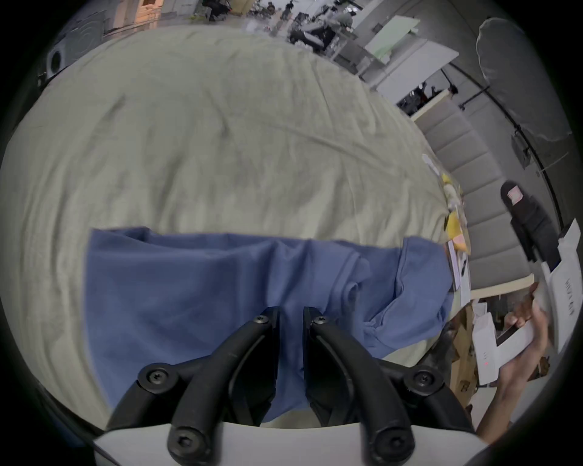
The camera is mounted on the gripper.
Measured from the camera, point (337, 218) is 18.0 cm away.
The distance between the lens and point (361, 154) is 24.3 cm.
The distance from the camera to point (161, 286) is 8.7 cm.
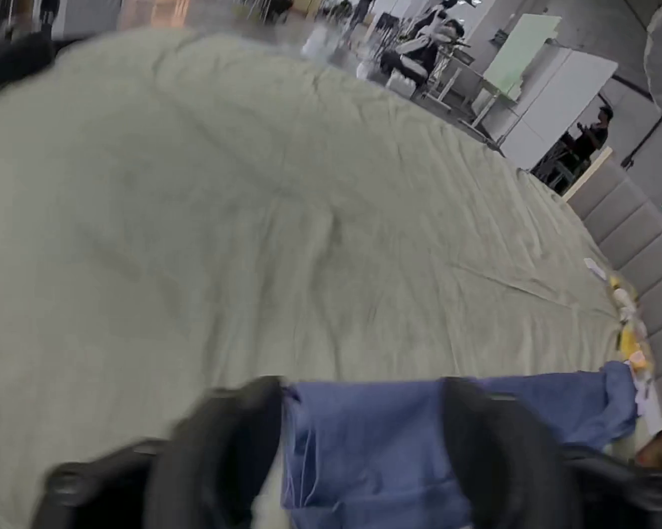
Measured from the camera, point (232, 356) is 18.0 cm away.
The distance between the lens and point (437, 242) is 35.7 cm.
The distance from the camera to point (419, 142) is 57.9 cm.
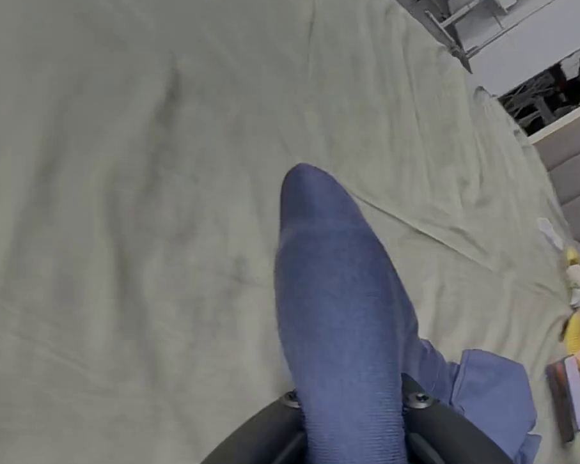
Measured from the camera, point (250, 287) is 24.1 cm away.
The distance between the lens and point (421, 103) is 56.6 cm.
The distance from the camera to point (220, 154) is 26.7 cm.
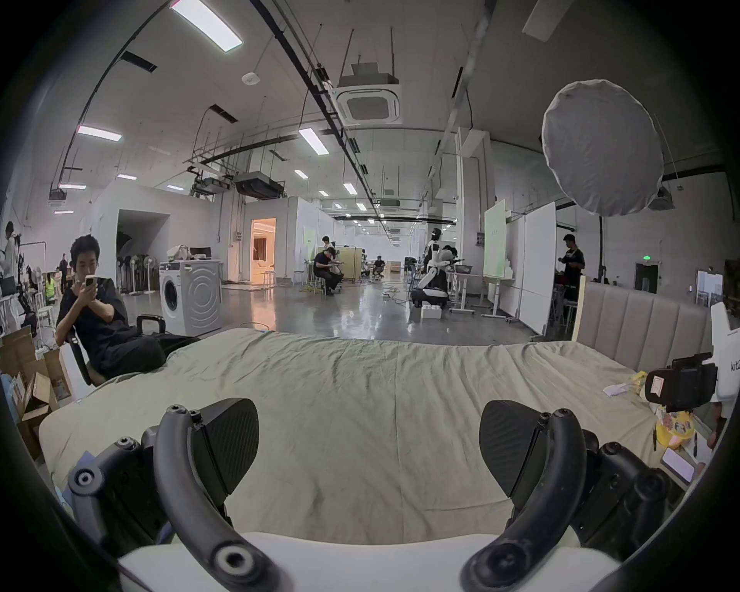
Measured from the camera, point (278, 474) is 27.7 cm away.
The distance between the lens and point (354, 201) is 757.8 cm.
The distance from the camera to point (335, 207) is 767.9 cm.
